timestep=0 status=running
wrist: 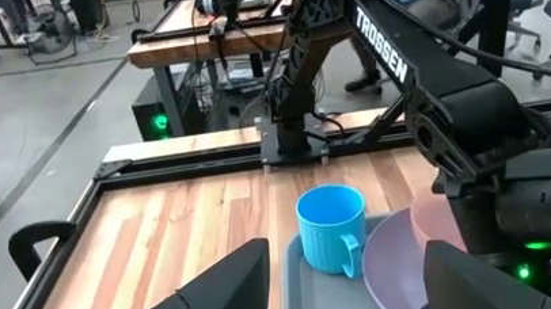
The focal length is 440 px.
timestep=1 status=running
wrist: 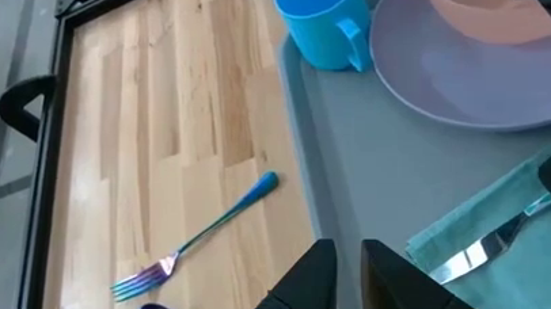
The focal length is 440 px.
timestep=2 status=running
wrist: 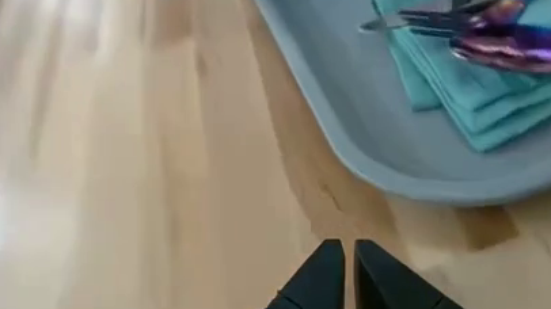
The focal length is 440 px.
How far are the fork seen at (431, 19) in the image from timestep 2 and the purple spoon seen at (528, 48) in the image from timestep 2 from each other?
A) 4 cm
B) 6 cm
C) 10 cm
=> B
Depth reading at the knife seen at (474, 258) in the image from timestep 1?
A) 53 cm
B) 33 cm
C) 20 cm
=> B
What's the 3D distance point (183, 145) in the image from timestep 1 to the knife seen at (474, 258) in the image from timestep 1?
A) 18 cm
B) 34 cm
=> B
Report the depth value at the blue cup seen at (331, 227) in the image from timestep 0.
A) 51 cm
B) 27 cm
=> A
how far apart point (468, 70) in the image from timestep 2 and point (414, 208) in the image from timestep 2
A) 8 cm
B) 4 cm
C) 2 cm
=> A
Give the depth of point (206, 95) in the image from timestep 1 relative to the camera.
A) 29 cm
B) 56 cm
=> B
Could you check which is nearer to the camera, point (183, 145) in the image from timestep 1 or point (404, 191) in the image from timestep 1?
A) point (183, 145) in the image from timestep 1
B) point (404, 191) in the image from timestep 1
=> B
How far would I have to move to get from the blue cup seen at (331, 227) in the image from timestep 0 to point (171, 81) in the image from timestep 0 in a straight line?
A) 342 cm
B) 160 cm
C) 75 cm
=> B
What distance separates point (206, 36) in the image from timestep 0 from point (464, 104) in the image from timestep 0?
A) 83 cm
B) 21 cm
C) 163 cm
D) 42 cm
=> C
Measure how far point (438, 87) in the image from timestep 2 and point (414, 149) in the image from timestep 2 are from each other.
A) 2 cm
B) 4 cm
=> B
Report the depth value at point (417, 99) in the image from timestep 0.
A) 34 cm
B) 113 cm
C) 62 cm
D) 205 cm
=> A
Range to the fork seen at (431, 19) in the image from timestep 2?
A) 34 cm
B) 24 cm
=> B
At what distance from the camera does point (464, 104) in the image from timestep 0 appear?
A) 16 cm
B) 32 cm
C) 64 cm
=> B
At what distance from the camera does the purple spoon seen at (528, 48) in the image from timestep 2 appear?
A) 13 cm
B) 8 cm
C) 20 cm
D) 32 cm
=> C
